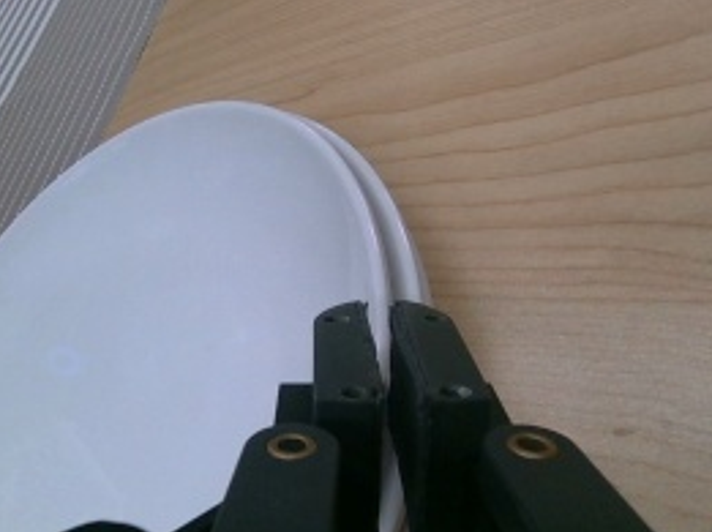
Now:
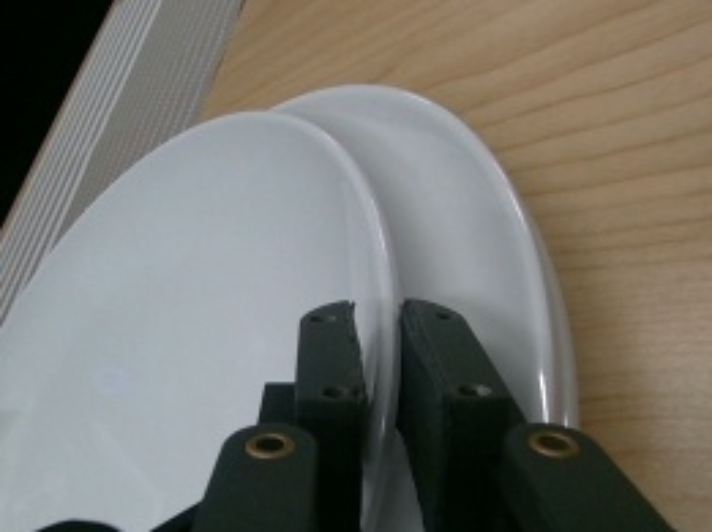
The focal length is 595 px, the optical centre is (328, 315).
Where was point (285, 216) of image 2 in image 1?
[210, 221]
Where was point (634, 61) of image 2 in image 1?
[509, 130]
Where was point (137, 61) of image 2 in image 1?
[51, 21]
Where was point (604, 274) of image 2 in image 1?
[470, 302]
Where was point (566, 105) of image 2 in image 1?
[455, 156]
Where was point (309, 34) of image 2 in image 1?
[237, 37]
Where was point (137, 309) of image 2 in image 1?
[56, 289]
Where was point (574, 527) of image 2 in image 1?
on the gripper
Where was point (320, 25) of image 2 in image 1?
[248, 31]
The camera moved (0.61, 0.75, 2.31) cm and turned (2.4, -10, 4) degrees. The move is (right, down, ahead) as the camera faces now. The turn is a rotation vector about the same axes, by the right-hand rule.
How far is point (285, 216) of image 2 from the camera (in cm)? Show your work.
Match in image 1: (210, 221)
Lens distortion: small
Without the rotation = (210, 221) rotated by (-2.4, 10, -4) degrees = (310, 253)
Shift in y = 253 - 216 = 37 px
Pixels from centre = 253 - 315 = -62 px
Depth = (focal length * move down - pixels from centre * move ahead) / shift = (595 * 0.75 - (-62) * 2.31) / 37 = (446.25 - (-143.22)) / 37 = 589.47 / 37 = 15.9 cm
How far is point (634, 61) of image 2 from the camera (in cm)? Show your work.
Match in image 1: (509, 130)
Lens distortion: small
Without the rotation = (509, 130) rotated by (-2.4, 10, -4) degrees = (613, 129)
Shift in y = 129 - 61 = 68 px
Pixels from centre = 129 - 315 = -186 px
Depth = (focal length * move down - pixels from centre * move ahead) / shift = (595 * 0.75 - (-186) * 2.31) / 68 = (446.25 - (-429.66)) / 68 = 875.91 / 68 = 12.9 cm
